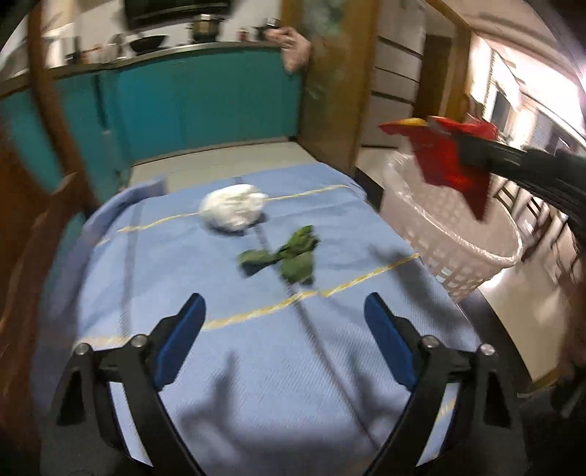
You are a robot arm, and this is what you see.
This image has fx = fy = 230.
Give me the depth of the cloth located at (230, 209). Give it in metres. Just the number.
0.232
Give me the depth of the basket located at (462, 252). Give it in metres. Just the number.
0.188
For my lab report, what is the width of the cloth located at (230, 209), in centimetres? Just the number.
6.6
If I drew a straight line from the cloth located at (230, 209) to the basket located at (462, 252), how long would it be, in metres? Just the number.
0.259
